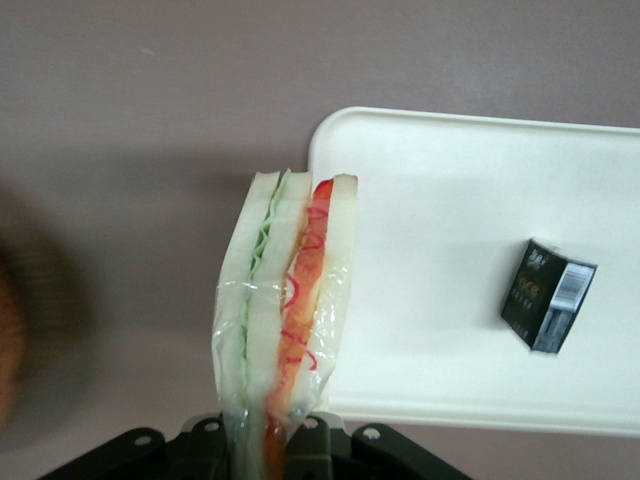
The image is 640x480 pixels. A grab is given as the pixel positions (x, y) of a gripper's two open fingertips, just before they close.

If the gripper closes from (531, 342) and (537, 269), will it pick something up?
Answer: No

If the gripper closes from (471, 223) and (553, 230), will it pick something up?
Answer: No

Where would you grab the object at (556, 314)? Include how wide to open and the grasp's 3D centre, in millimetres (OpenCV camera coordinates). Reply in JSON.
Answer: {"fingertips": [[521, 345], [573, 240]], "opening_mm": 90, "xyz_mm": [171, 38, 294]}

